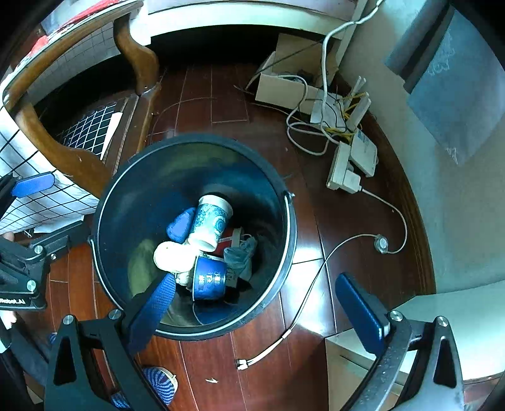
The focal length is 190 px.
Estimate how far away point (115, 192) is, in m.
0.202
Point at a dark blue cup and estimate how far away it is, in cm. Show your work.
Pixel: (208, 281)
Opposite edges: (192, 276), (226, 279)
Apparent size = sqrt((226 - 192)^2 + (279 - 276)^2) = 34 px
Physical size ≈ 5.4 cm
Depth = focal length * physical size / apparent size = 190 * 5.4 / 34 = 30.2 cm
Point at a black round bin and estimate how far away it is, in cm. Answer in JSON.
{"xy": [104, 202], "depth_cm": 18.9}
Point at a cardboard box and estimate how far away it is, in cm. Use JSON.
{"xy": [284, 85], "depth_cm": 50.3}
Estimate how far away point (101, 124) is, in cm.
42.0
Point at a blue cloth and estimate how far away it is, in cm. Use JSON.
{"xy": [181, 223], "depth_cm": 33.7}
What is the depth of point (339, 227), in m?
0.462
